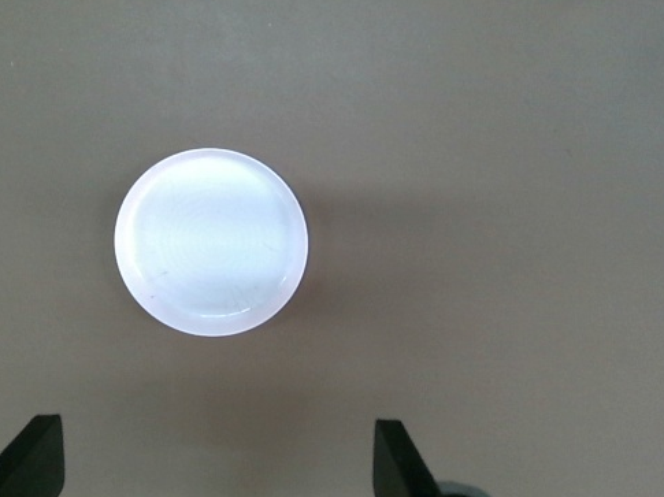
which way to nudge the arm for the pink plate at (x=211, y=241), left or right left
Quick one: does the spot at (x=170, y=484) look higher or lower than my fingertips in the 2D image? lower
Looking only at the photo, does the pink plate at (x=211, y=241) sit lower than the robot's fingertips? no
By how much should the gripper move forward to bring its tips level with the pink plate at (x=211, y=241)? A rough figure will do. roughly 36 centimetres
